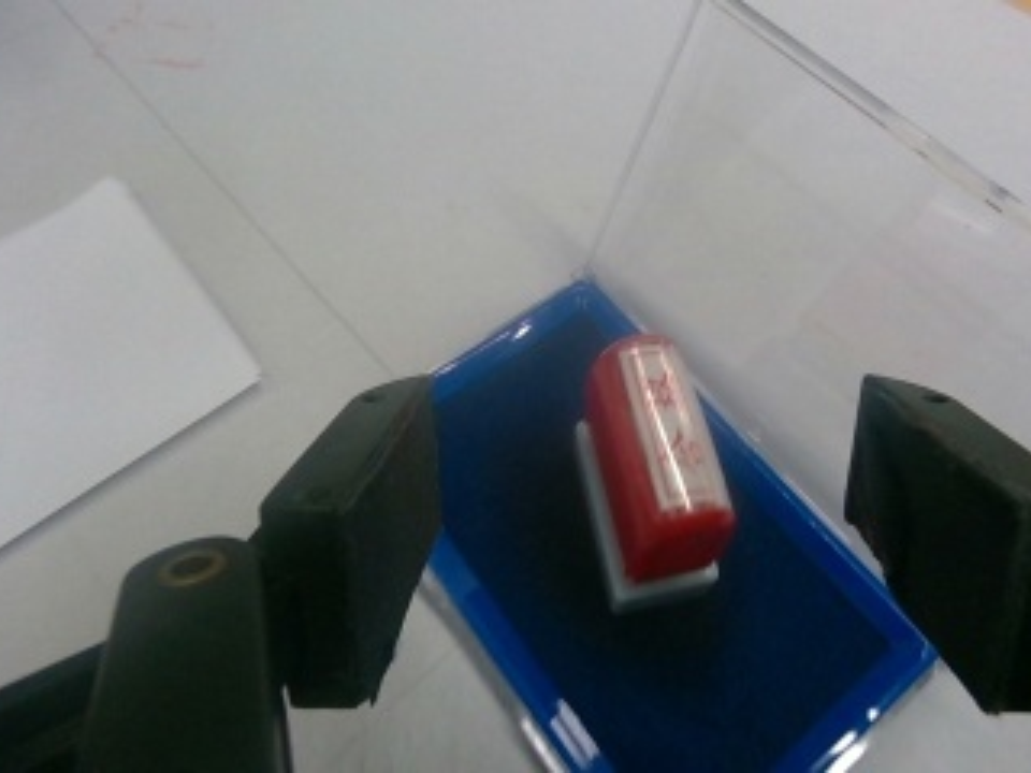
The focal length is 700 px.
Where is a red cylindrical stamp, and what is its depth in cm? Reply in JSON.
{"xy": [645, 423], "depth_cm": 12.8}
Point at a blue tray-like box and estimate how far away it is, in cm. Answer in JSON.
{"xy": [736, 681], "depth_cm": 15.5}
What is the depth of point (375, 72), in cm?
27.1
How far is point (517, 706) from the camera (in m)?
0.17
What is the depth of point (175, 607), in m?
0.06
